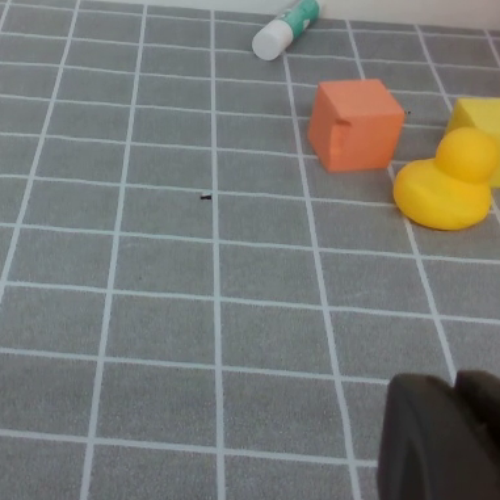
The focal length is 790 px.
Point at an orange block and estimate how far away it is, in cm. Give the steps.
Pixel: (356, 116)
Edge pixels: (310, 125), (402, 125)
Span in the image = 402 − 310 = 92 px
Real span ≈ 5.1 cm
Depth = focal length × real span ÷ span in the image = 790 × 5.1 ÷ 92 = 43.8 cm
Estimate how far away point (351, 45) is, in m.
0.56
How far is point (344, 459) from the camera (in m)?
0.30
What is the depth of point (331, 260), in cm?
38.9
